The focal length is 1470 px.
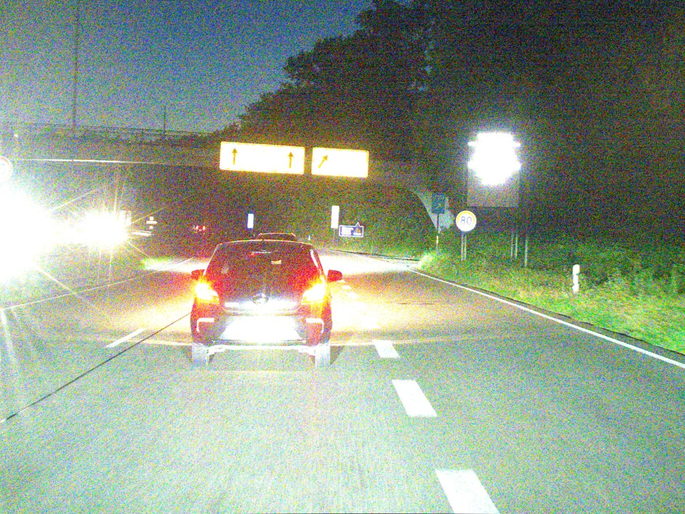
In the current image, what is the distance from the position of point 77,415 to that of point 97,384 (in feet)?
8.94

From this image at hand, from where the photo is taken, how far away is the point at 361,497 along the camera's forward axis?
8833 mm

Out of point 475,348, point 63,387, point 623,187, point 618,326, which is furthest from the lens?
point 623,187

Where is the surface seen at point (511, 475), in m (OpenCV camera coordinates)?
(1.12, 1.43, 9.68)

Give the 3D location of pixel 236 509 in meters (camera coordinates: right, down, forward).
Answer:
(-0.60, 1.43, 8.39)

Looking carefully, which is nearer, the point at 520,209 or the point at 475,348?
the point at 475,348

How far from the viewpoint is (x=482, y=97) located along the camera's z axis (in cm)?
5970

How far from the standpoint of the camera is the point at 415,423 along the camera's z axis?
1225 centimetres

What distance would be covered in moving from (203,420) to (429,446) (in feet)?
7.74

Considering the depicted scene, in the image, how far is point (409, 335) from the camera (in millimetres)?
23354

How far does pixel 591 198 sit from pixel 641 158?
2.68 metres

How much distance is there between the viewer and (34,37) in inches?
1668

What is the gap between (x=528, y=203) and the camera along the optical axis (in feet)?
179

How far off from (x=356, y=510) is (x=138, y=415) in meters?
4.66

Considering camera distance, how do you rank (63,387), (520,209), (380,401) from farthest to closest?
(520,209), (63,387), (380,401)

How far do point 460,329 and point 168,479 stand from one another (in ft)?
52.2

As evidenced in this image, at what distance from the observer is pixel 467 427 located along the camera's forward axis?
12.1m

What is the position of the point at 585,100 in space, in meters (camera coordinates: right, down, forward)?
(6.35, -4.06, 38.21)

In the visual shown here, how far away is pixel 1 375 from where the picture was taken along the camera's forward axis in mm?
16449

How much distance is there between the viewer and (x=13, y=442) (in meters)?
11.1

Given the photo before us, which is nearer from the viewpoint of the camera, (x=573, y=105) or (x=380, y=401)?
(x=380, y=401)

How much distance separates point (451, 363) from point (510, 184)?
3705 cm

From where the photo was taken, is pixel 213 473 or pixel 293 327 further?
pixel 293 327
